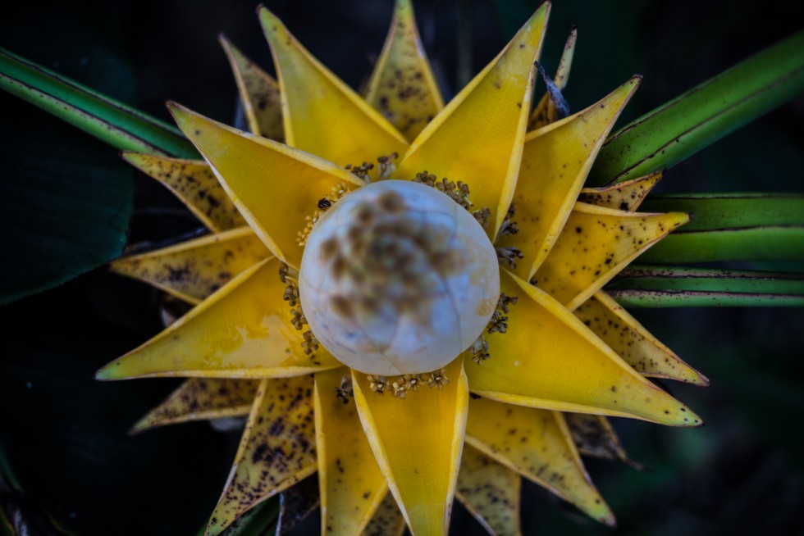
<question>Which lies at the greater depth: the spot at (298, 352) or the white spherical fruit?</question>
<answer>spot at (298, 352)</answer>
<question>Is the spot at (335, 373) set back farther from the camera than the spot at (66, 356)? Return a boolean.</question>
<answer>false</answer>
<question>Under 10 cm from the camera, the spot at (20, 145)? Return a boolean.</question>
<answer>false</answer>
